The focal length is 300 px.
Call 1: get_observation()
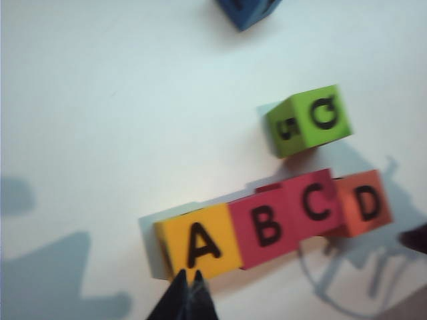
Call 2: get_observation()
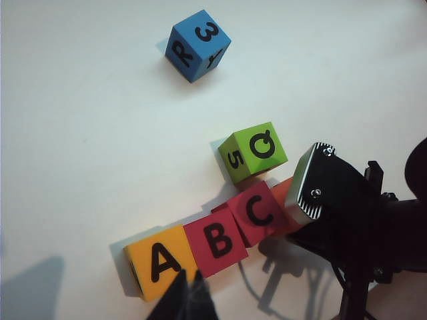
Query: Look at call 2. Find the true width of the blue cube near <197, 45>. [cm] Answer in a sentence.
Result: The width across the blue cube near <197, 45> works out to 7.3 cm.
